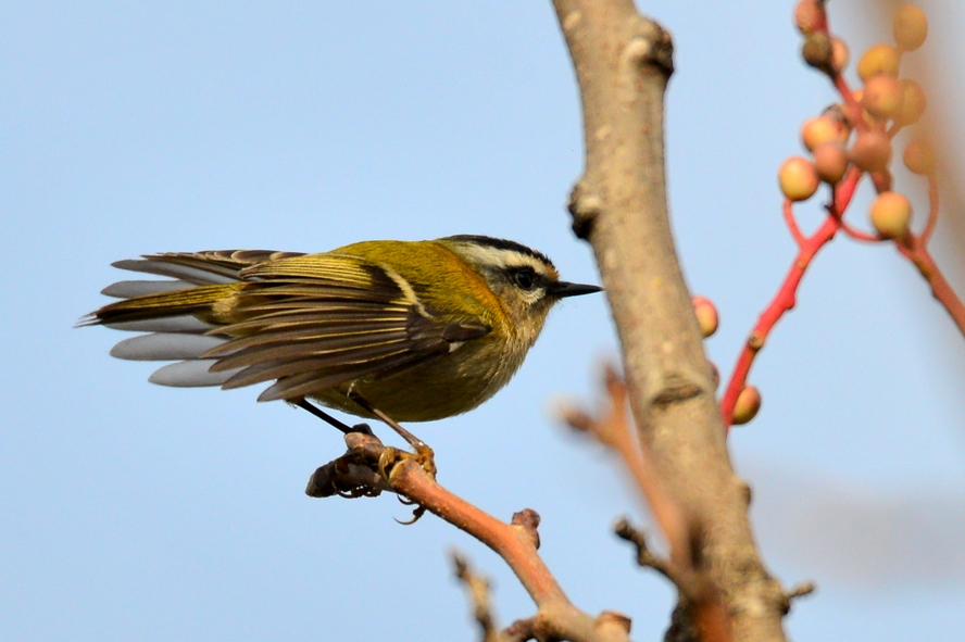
If you measured the small bird near (345,322) with a tape, what would you get along its longest side? Round it. Don't use digits. -> nine centimetres
